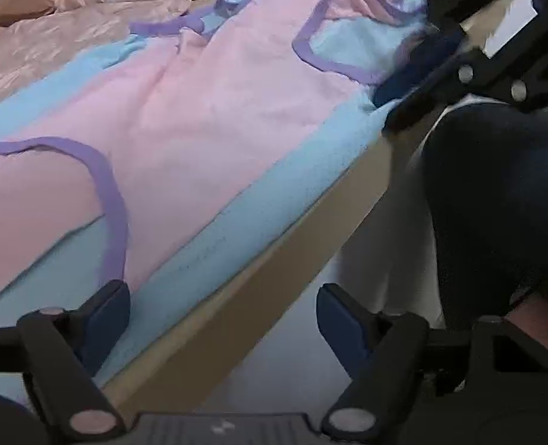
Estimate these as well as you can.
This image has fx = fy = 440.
the beige table @ (260, 289)/the surface at (288, 90) farther from lens - the surface at (288, 90)
depth of the surface at (180, 101) - 10.5 in
the surface at (191, 386) z-depth - 6.4 in
the surface at (529, 78) z-depth - 6.4 in
the surface at (209, 311) z-depth - 6.4 in
